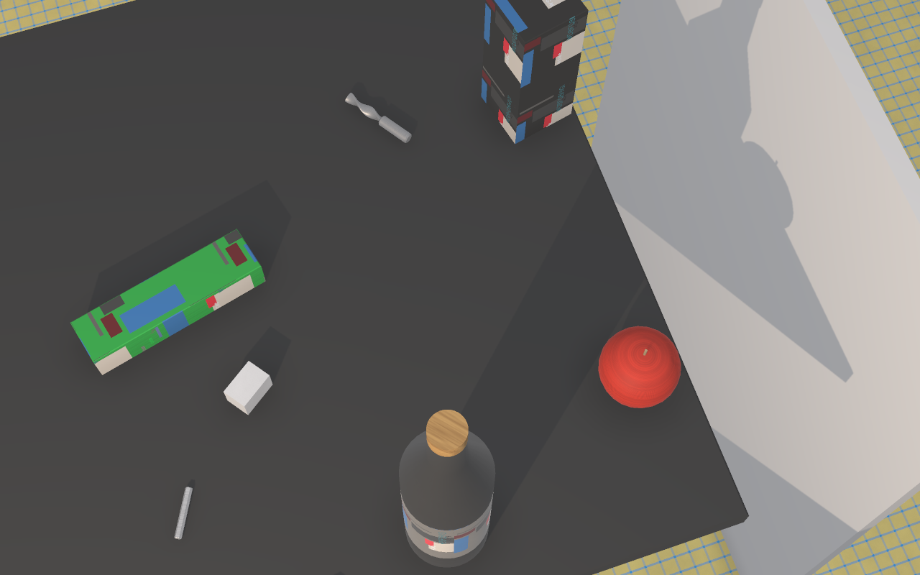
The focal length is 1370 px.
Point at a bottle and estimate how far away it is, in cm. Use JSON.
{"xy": [446, 491], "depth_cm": 103.7}
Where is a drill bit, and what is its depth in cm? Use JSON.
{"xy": [382, 120], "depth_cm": 139.9}
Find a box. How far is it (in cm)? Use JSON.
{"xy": [531, 62], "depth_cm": 126.7}
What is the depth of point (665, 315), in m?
2.07
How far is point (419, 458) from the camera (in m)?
1.04
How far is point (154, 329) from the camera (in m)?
1.28
